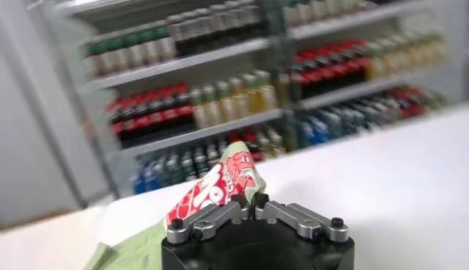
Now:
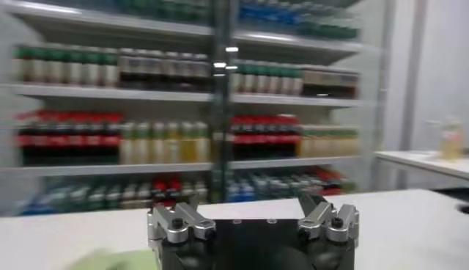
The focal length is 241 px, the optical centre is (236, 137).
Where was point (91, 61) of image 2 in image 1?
[147, 40]
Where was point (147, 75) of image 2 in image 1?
[199, 38]
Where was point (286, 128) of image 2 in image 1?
[352, 54]
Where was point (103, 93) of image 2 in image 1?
[166, 67]
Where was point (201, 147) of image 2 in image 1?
[267, 95]
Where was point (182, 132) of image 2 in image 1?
[247, 85]
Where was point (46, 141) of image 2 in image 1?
[134, 124]
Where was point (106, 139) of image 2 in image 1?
[180, 110]
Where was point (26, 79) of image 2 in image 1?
[101, 74]
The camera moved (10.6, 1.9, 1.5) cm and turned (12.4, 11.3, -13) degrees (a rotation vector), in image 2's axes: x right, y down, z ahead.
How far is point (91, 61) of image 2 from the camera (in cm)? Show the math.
Match in image 1: (147, 40)
Lens distortion: small
With the camera's turn undone = (147, 40) rotated by (-12.4, -11.3, 13) degrees = (117, 68)
Parallax in x = 117 - 91 = 26 px
Pixels from centre = 117 - 236 = -119 px
Depth = (focal length * move right - pixels from centre * move ahead) / parallax = (241 * 10.6 - (-119) * 1.5) / 26 = (2554.6 - (-178.5)) / 26 = 2733.1 / 26 = 105.1 cm
